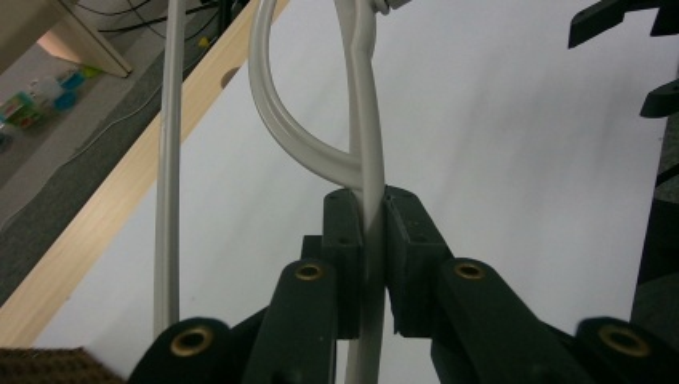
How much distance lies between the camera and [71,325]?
1.185 ft

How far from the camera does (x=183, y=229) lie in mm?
391

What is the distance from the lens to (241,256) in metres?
0.364

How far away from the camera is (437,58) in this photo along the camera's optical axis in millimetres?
441

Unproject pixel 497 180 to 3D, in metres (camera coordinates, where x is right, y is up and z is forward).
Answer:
(0.161, 0.013, 0.355)

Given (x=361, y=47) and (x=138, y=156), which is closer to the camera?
(x=361, y=47)

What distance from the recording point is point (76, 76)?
1.570m

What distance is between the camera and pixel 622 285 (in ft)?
0.957

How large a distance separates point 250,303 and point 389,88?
296 mm

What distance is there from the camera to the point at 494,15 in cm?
45.6

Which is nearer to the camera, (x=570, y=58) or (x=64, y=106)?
(x=570, y=58)

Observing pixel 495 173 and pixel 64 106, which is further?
pixel 64 106

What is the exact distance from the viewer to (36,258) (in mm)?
1193

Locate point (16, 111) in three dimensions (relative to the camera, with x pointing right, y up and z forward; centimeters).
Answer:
(-136.5, 34.3, 145.9)

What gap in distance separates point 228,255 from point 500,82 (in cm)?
36.7

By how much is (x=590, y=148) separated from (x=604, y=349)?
378mm

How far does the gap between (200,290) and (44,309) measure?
7.57 inches
